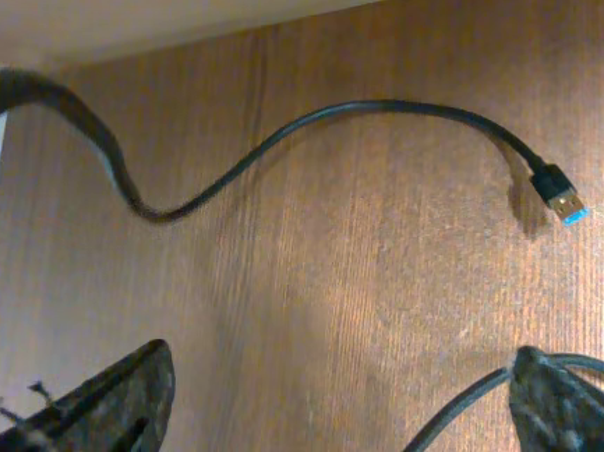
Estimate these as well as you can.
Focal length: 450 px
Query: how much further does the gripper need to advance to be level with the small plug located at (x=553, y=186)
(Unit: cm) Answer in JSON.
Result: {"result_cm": 13.9}
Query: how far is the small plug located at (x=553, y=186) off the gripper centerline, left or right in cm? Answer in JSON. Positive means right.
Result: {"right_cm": 10.3}
